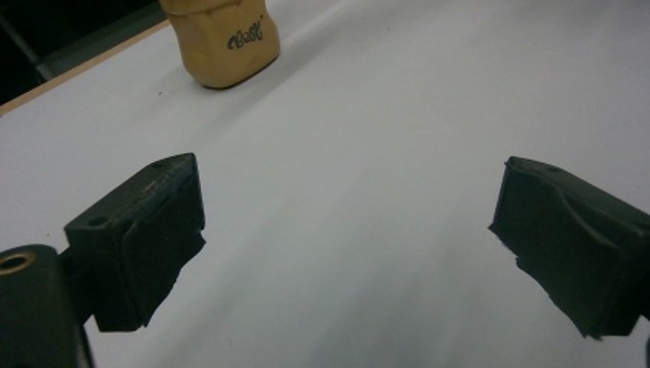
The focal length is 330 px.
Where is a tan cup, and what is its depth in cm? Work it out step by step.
Location: (226, 29)
Endpoints: (180, 44), (278, 44)
Span in the image = 278 - 180 = 98 px
Actual span ≈ 7.8 cm
Distance from the camera = focal length × actual span / span in the image = 330 × 7.8 / 98 = 26.3 cm
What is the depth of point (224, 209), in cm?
18.3
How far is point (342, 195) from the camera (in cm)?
17.4
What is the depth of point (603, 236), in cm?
6.4
